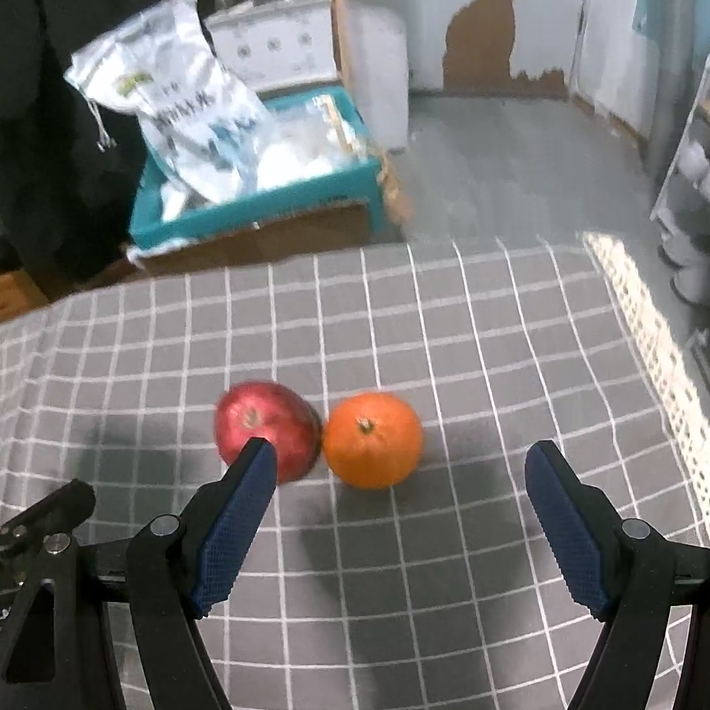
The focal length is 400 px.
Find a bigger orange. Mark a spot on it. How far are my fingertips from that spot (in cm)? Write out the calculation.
Where the fingertips would meet: at (403, 454), depth ≈ 12.9 cm
Bigger orange: at (372, 434), depth ≈ 23.1 cm
Ahead = object depth - fingertip depth = 23.1 - 12.9 = 10.2 cm
Right of the fingertips ≈ -1.8 cm
Down from the fingertips ≈ 1.7 cm
Straight-line distance = √(ahead² + right² + down²) = √(10.2² + (-1.8)² + 1.7²) = 10.5 cm
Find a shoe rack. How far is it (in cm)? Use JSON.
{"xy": [680, 210], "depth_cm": 89.9}
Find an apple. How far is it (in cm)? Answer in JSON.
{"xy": [270, 411], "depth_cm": 23.5}
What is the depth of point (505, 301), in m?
0.326
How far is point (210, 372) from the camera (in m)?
0.310
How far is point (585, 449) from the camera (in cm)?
25.8
